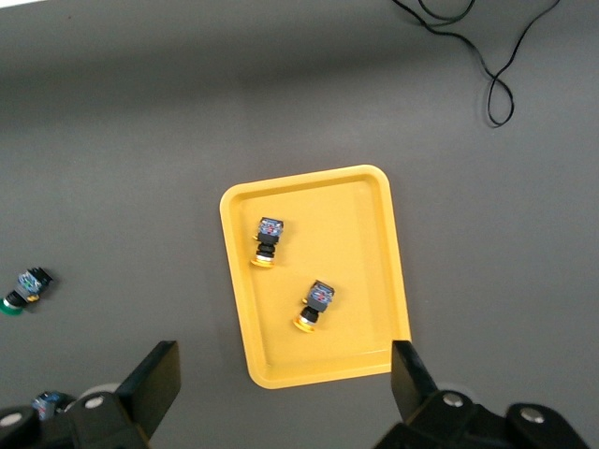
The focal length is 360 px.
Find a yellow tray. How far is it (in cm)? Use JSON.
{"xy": [338, 240], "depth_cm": 59.7}
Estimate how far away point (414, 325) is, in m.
0.61
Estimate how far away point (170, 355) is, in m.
0.14
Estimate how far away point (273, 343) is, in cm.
61.2
